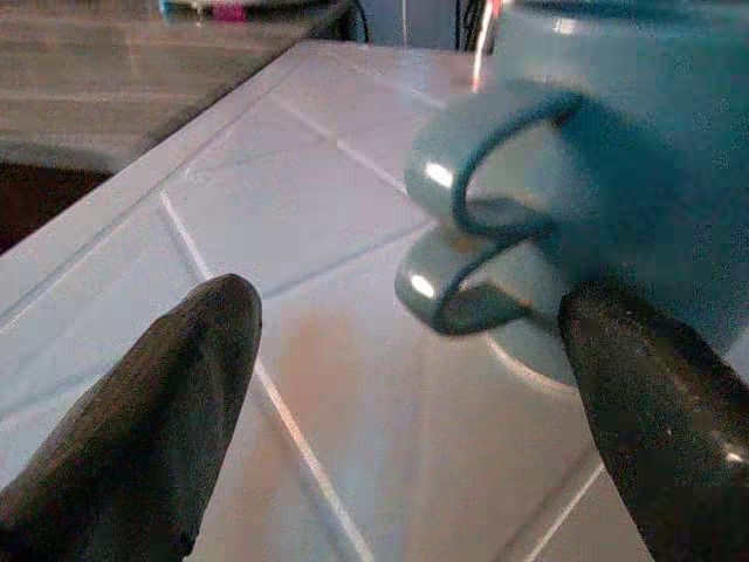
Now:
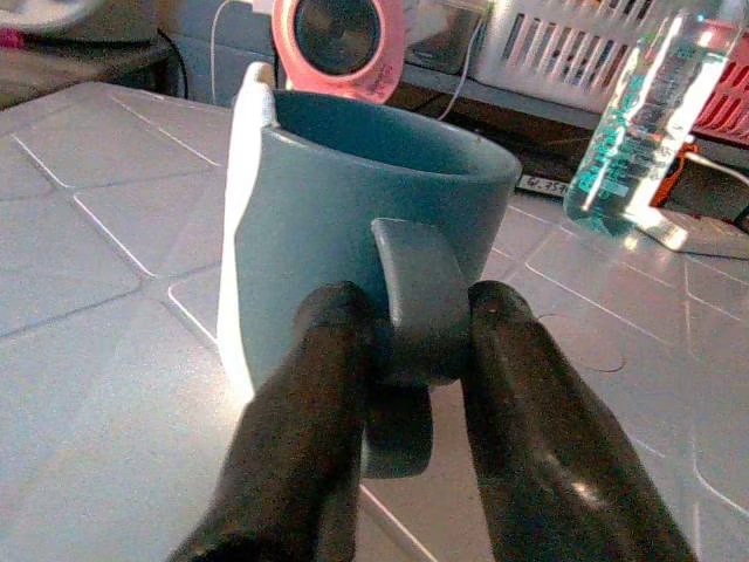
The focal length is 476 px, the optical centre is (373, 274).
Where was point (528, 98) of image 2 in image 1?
out of view
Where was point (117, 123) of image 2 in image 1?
[340, 74]
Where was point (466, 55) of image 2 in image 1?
out of view
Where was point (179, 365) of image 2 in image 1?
hidden
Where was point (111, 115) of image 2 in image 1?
[332, 67]
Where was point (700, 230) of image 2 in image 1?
out of view
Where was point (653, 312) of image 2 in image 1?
out of view
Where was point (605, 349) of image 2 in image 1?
out of view
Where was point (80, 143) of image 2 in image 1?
[320, 95]
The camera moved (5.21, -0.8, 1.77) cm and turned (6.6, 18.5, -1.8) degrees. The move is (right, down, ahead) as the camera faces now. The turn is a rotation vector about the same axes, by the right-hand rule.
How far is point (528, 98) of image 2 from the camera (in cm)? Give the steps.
Same point in image 1: out of view, so can't triangulate
Depth ≈ 61.3 cm
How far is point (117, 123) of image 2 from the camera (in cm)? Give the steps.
Same point in image 1: (340, 74)
Lens distortion: small
With the camera's turn undone = (340, 74) rotated by (-6.6, -18.5, 1.8) degrees = (187, 120)
Disparity in x = 187 - 117 = 70 px
Pixels from centre = 187 - 373 = -186 px
Depth = (focal length · move right - pixels from centre · move ahead) / disparity = (476 · 5.21 - (-186) · 1.77) / 70 = (2479.96 - (-329.22)) / 70 = 2809.18 / 70 = 40.1 cm
